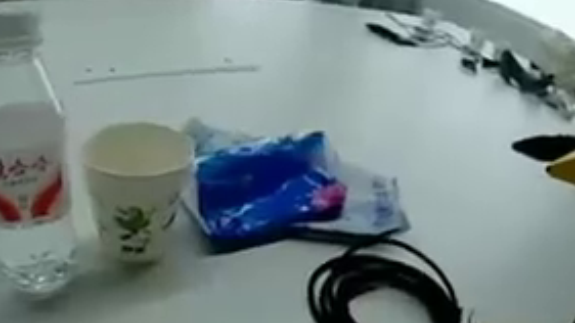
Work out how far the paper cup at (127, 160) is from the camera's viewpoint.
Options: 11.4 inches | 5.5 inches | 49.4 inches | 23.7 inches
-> 11.4 inches
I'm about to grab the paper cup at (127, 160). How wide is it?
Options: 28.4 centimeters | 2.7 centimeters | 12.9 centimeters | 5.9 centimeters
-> 5.9 centimeters
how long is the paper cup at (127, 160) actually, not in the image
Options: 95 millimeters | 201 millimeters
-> 95 millimeters
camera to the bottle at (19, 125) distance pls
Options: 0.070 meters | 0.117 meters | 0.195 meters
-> 0.195 meters
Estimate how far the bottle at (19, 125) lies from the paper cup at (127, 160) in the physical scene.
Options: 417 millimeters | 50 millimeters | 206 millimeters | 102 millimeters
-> 102 millimeters
